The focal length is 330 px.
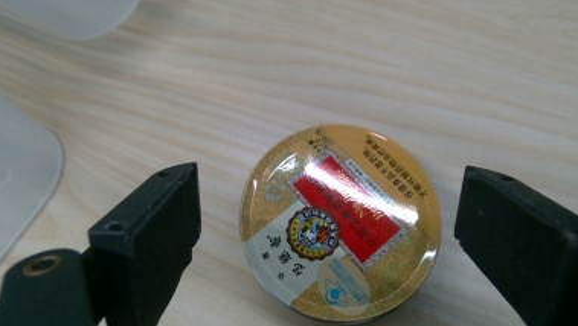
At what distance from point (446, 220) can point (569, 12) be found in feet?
0.465

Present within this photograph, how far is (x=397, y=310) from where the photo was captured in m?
0.123

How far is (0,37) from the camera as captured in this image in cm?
19.0

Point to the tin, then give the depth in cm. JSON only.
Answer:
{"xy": [340, 221], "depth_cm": 11.4}

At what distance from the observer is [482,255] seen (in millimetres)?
83

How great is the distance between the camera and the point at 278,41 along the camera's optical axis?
0.177m

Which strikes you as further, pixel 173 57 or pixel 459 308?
pixel 173 57

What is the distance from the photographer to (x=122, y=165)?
153mm

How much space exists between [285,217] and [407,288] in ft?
0.149

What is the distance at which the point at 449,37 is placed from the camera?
172mm

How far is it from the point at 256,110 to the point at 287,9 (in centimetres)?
6.8

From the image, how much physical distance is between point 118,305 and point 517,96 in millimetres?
179

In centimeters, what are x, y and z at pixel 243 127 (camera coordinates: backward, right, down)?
(-15.8, -2.2, -1.7)

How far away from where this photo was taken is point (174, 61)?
17.6cm

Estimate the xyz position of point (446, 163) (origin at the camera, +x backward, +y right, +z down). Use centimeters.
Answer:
(-14.4, 6.9, 0.0)

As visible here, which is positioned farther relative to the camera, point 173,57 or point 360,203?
point 173,57

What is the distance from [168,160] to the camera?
153mm
